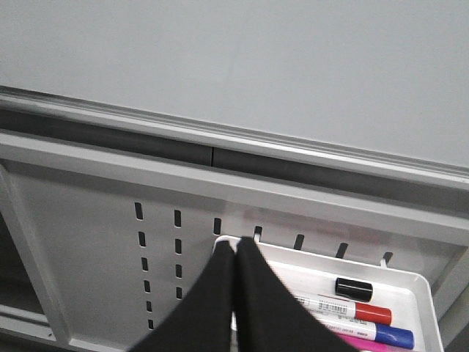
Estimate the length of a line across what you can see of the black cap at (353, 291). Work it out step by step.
Actual size ≈ 1.6 cm
Opposite edges: (352, 298), (355, 281)
Size in pixels = √((355 − 352)² + (298 − 281)²) = 17 px
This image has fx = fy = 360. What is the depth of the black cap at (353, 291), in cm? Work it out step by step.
Distance = focal length × actual size / size in pixels = 360 × 1.6 / 17 = 33.9 cm
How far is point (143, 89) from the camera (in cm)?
26.9
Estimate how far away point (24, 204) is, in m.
0.38
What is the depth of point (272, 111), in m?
0.26
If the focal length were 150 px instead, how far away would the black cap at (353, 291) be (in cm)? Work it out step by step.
Distance = focal length × actual size / size in pixels = 150 × 1.6 / 17 = 14.1 cm
